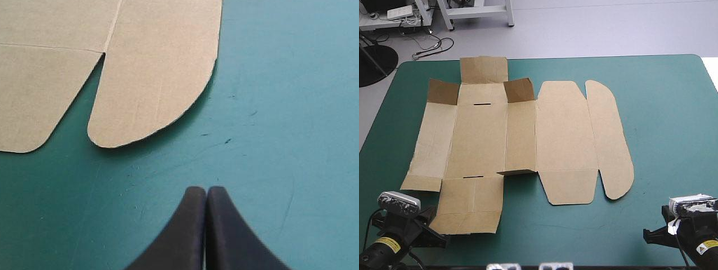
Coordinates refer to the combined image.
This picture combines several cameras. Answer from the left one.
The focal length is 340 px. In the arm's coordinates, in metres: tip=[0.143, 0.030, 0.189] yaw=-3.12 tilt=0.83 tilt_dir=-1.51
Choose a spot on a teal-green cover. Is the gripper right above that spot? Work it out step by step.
Teal-green cover: pixel (314, 109)
Going straight down, the gripper lands at: (207, 249)
Error right in the picture ≈ 0.080 m
Error up in the picture ≈ 0.101 m
Picture right, in the arm's axes = (cos(yaw), sin(yaw)) = (cos(-3.12), sin(-3.12)) = (-1.000, -0.022)
Picture up, in the arm's axes = (-sin(yaw), cos(yaw)) = (0.022, -1.000)
Move = error right × picture right + error up × picture up = 0.080 × (-1.000, -0.022) + 0.101 × (0.022, -1.000) = (-0.078, -0.103) m
Target = tip + move = (0.143, 0.030) + (-0.078, -0.103) = (0.065, -0.073) m
Length of the move = √((-0.078)² + (-0.103)²) = 0.129 m
Lined up (within 0.02 m)? 0.129 ≥ 0.02, so no
